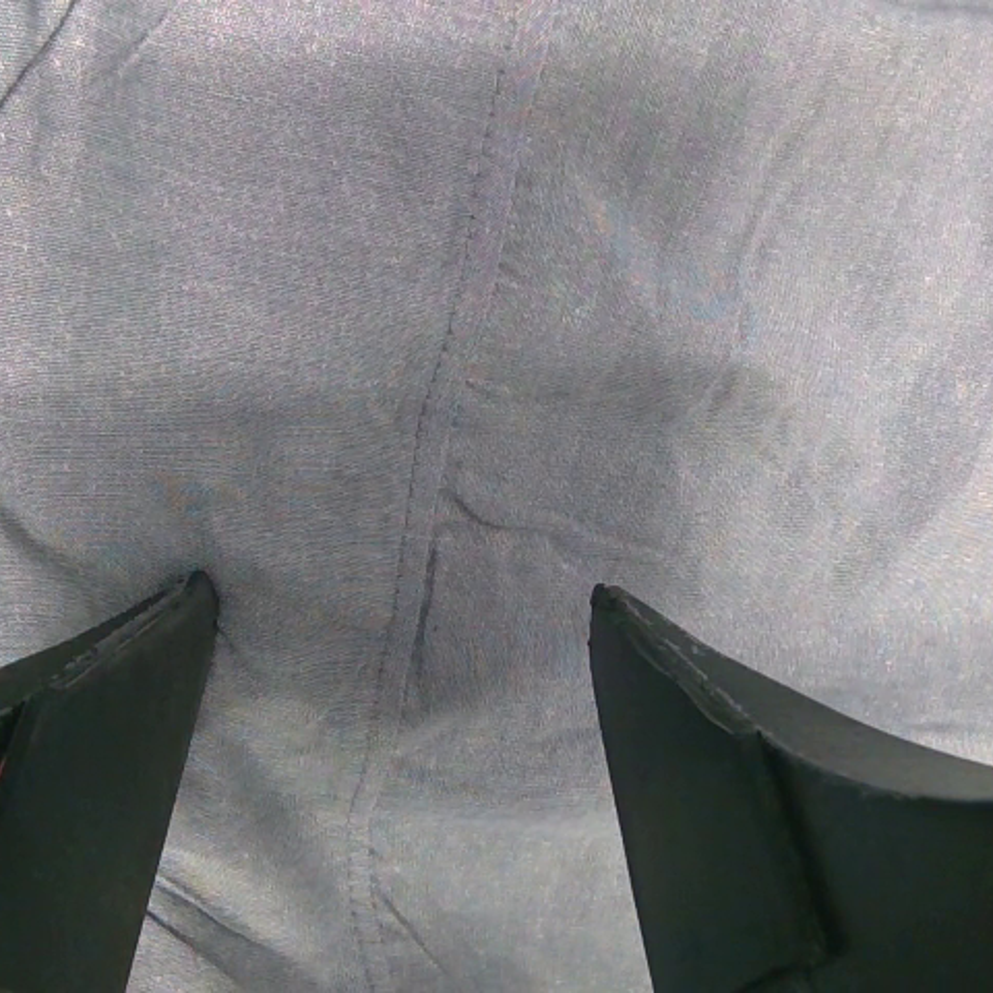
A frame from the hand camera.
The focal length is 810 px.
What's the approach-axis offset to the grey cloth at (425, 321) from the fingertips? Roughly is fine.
3 centimeters
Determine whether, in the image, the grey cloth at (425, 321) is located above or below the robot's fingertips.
above
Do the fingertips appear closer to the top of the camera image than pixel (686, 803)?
yes
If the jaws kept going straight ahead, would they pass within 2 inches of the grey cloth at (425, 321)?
yes
